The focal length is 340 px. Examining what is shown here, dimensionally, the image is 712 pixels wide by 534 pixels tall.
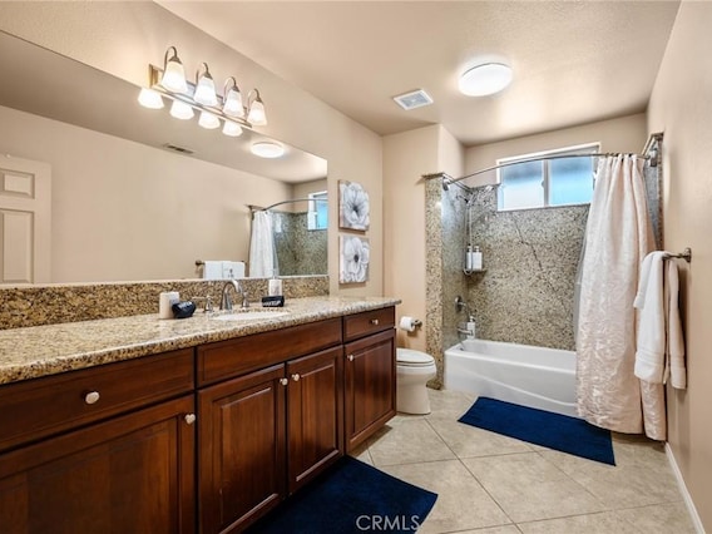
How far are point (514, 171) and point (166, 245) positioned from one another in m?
3.28

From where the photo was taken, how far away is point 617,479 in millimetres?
1841

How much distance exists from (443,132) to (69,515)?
10.9 feet

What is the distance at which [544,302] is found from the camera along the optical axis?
3282 millimetres

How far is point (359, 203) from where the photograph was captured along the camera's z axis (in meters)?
2.92

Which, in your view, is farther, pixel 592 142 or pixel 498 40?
pixel 592 142

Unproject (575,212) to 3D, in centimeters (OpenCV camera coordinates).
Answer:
(201, -50, 318)

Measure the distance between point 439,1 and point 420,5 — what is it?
3.5 inches

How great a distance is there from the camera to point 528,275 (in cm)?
335

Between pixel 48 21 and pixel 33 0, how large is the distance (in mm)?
69

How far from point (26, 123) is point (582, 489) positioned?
2.95 meters

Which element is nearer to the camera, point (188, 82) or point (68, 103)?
point (68, 103)

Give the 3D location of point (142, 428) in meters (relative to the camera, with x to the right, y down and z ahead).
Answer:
(-0.64, 0.48, 0.99)

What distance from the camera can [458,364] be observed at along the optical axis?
10.0 feet

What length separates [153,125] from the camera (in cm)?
161

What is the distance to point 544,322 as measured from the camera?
328 cm

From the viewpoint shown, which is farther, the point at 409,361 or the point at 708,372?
the point at 409,361

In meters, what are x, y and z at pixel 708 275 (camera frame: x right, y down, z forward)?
(1.36, 0.03, 1.36)

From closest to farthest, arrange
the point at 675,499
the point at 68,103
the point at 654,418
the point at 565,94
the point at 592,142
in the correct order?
the point at 68,103 → the point at 675,499 → the point at 654,418 → the point at 565,94 → the point at 592,142

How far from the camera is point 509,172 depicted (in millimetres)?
3527

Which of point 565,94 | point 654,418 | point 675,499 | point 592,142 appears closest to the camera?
point 675,499

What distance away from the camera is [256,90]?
2.00 metres

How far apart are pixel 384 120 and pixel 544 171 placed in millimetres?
1673
